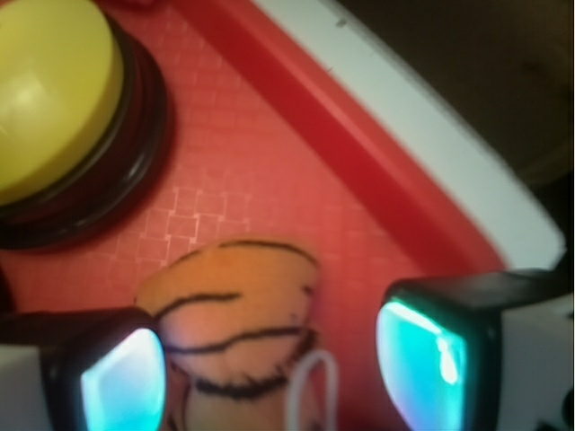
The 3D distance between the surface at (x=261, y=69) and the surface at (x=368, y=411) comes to 0.120m.
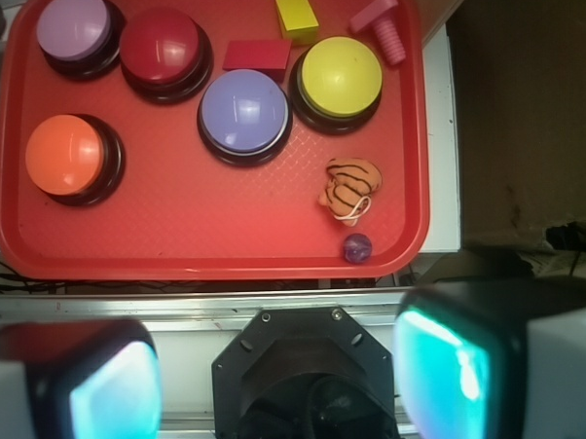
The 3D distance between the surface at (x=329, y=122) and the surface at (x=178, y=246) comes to 0.180m.
